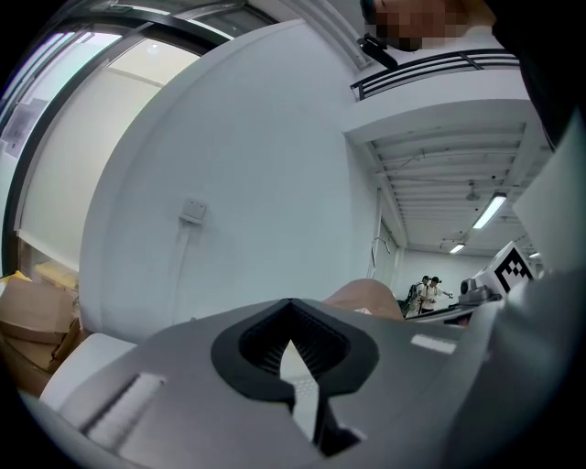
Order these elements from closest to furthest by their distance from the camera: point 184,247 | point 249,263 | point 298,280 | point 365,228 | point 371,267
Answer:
point 184,247, point 249,263, point 298,280, point 365,228, point 371,267

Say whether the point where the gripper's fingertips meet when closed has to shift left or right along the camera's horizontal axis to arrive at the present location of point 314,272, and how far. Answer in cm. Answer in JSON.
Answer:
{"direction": "right", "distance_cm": 13.5}

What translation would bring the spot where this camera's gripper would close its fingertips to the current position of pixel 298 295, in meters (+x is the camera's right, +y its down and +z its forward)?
(0.026, 0.314, 0.672)

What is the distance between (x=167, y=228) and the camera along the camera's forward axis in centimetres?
37.4

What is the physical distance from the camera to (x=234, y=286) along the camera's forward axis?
540 mm

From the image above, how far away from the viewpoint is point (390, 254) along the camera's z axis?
329.8 cm

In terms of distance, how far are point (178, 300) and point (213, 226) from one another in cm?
31.3

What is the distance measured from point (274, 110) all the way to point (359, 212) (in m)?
1.149

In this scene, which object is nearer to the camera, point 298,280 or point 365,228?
point 298,280

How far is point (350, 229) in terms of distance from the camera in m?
1.180

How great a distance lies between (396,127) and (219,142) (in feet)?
4.479

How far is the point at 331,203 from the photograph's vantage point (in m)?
0.973

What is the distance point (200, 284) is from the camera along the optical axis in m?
0.450

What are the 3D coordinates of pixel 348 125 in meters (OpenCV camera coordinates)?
(0.546, -1.063, 1.090)

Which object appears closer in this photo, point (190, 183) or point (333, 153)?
point (190, 183)

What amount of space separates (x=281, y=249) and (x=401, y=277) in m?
5.280

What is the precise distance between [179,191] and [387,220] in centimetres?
328.9

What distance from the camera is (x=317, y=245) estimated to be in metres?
0.875

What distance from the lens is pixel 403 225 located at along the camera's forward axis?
3.030 metres

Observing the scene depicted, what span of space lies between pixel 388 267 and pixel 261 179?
158.63 inches

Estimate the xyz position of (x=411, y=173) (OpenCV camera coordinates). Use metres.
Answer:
(1.665, -0.843, 1.488)

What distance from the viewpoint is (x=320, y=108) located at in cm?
88.1

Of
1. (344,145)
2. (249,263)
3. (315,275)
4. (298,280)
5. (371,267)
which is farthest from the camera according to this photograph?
(371,267)

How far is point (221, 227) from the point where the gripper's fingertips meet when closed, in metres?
0.492

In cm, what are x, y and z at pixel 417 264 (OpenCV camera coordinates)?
(432.7, 106.0, 378.7)

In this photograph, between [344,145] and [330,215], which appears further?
[344,145]

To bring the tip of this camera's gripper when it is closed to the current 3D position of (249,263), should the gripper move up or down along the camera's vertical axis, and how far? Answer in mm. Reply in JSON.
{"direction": "down", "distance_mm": 76}
